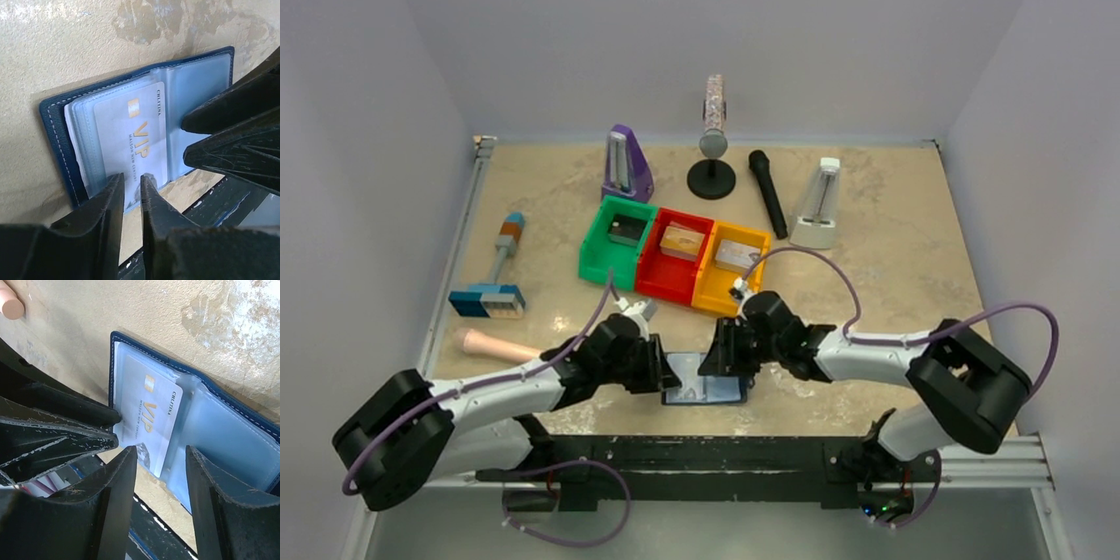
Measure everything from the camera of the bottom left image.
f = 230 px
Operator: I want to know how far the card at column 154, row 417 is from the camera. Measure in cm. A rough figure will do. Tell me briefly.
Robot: About 16 centimetres from the camera.
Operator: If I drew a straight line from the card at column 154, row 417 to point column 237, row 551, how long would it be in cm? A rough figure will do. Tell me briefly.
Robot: Close to 11 centimetres.
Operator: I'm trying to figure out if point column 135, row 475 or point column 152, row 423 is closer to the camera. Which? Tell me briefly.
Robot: Point column 135, row 475 is the nearer one.
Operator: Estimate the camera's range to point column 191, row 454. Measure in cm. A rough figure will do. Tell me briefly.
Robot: Roughly 12 centimetres from the viewpoint.
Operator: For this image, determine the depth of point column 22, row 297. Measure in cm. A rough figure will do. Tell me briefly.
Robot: 28 centimetres from the camera.
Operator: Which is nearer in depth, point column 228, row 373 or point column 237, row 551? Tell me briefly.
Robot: Point column 237, row 551, I think.
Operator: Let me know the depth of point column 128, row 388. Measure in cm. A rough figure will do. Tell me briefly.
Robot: Somewhere near 17 centimetres.
